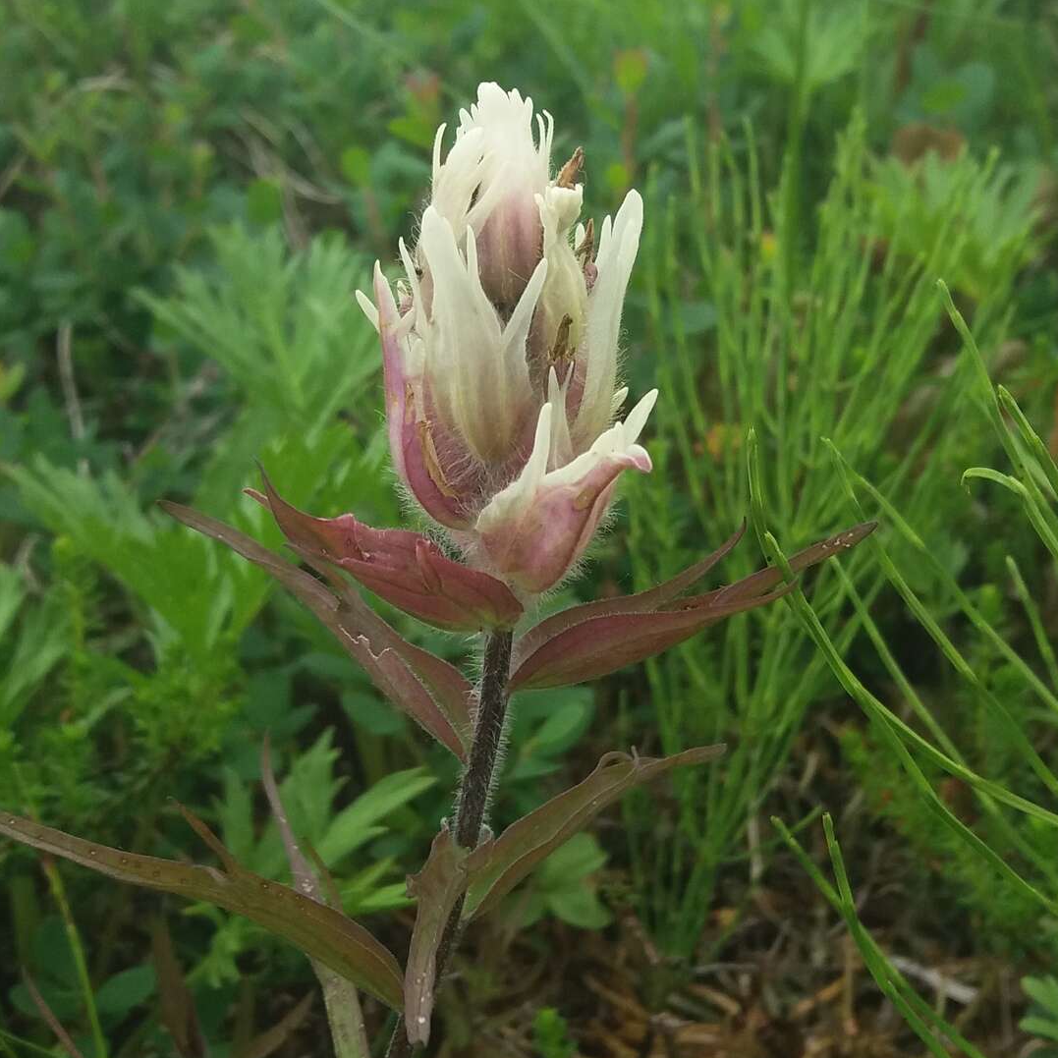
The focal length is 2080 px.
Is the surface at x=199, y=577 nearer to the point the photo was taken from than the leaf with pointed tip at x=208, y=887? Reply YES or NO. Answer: NO
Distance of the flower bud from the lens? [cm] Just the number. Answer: 19.4
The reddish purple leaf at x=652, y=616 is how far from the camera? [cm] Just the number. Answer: 20.0
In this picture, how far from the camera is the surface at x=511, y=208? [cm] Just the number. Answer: 19.6
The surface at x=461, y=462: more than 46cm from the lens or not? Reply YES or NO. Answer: NO
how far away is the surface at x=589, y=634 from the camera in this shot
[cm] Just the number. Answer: 20.3
